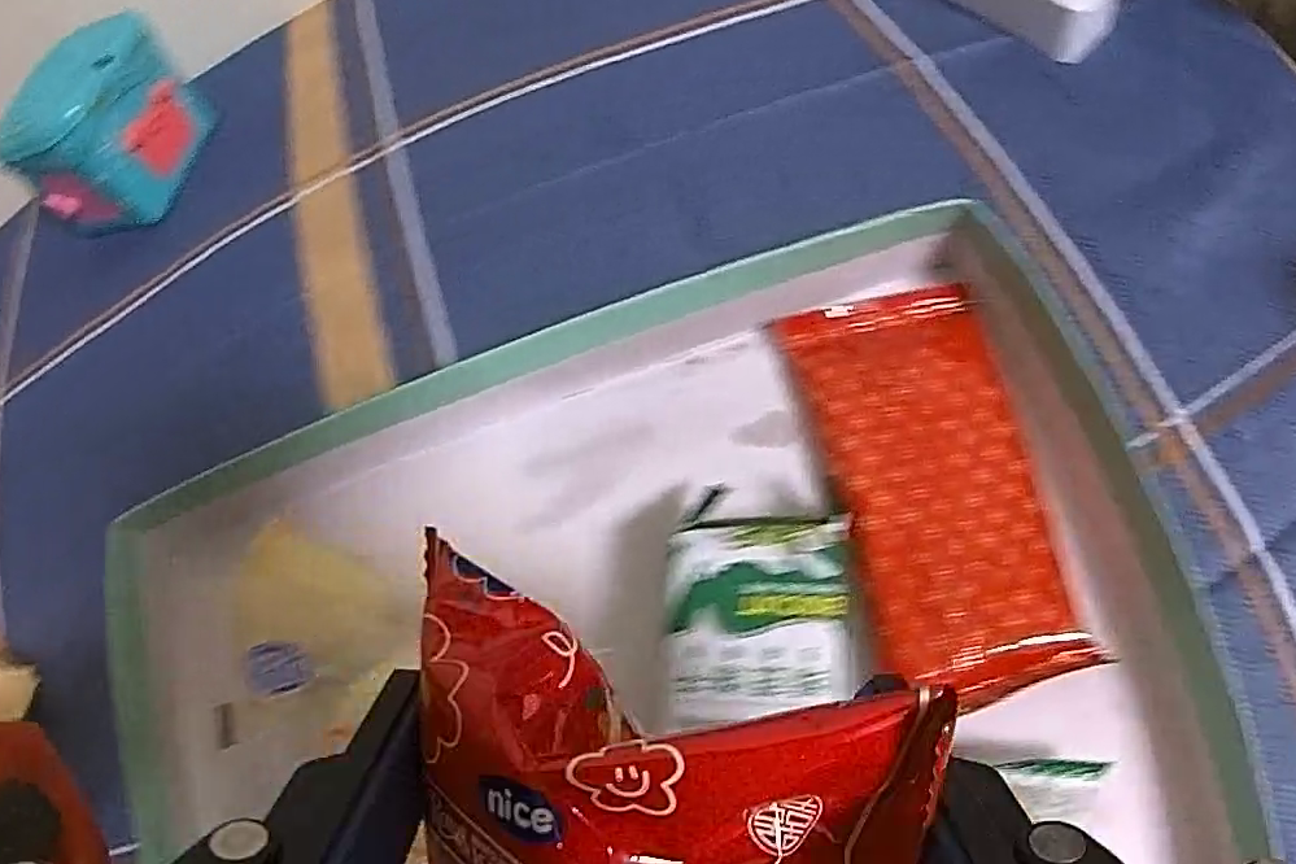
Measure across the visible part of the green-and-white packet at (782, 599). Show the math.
Physical span ≈ 4.4 cm
Endpoints: (666, 617), (853, 589)
Span in the image = √((853 − 666)² + (617 − 589)²) = 189 px
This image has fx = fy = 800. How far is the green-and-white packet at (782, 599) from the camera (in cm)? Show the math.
Depth = focal length × physical span ÷ span in the image = 800 × 4.4 ÷ 189 = 18.6 cm
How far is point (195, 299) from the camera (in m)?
0.294
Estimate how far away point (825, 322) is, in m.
0.230
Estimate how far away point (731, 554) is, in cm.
18.6
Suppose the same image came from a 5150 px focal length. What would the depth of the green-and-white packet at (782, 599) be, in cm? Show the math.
Depth = focal length × physical span ÷ span in the image = 5150 × 4.4 ÷ 189 = 119.9 cm
